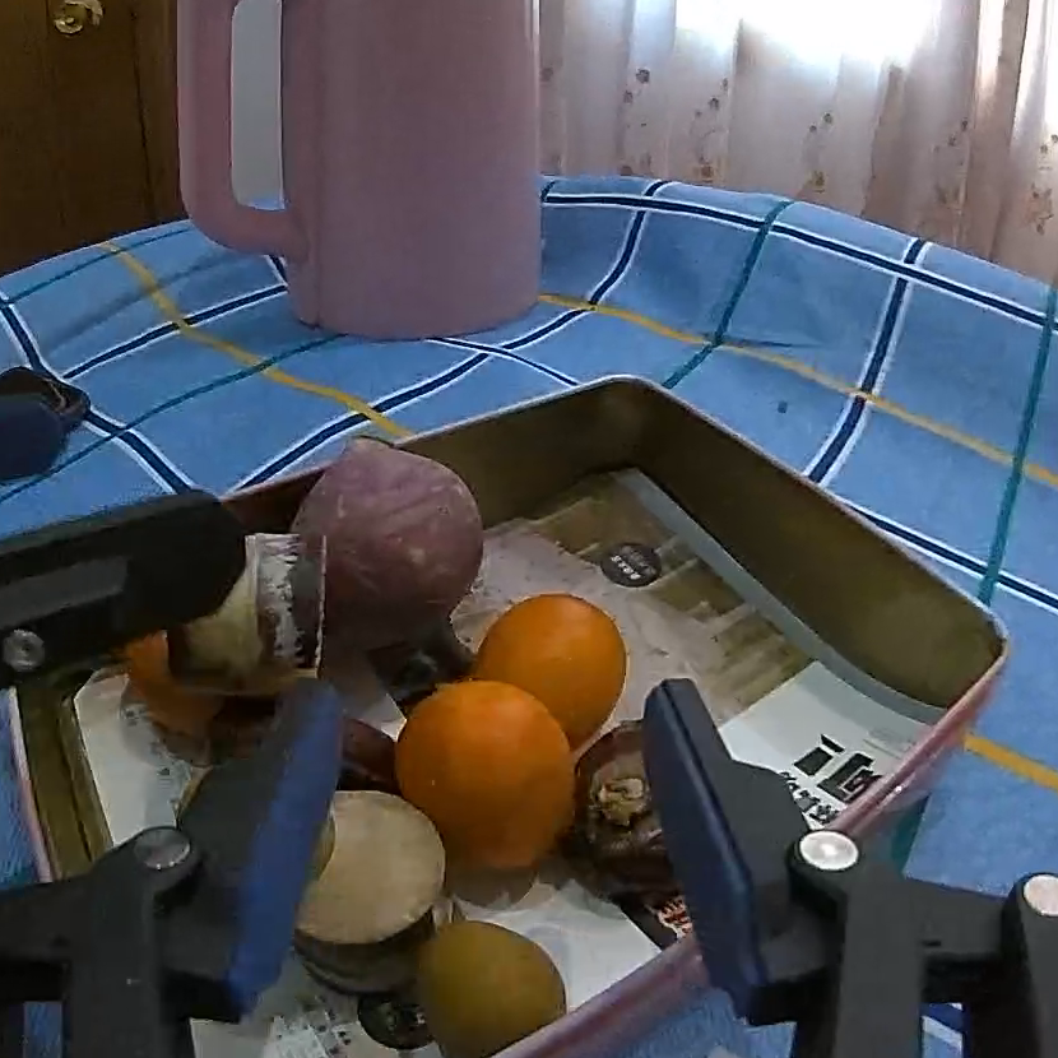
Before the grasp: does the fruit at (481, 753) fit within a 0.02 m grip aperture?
nope
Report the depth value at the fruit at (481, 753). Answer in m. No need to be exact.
Roughly 0.14 m.
